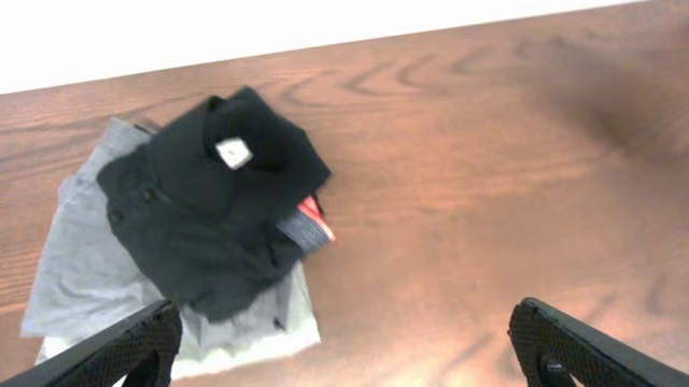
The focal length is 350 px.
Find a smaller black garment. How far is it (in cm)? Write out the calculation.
Pixel: (195, 210)
Opposite edges: (136, 263), (311, 147)
Size in pixels = √((311 - 136)² + (263 - 147)²) = 210 px
True size ≈ 22.7 cm
Depth = focal length · true size / size in pixels = 350 · 22.7 / 210 = 37.8 cm
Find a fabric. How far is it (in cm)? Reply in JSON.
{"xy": [92, 286], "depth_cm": 36.9}
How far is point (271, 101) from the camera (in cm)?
58.0
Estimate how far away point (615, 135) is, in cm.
59.8
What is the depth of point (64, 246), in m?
0.373
